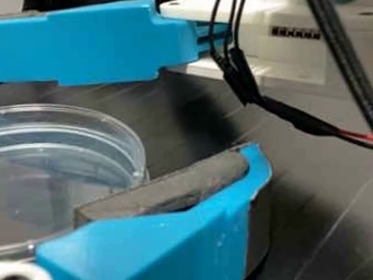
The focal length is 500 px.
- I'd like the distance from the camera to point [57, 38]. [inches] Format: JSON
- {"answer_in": 8.9}
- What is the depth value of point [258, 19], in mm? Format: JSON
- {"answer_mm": 198}
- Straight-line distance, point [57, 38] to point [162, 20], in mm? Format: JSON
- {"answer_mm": 49}
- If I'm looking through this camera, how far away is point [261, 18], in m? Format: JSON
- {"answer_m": 0.197}
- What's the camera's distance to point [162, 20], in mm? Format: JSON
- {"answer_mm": 218}
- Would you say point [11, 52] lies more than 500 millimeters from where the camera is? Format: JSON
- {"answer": false}
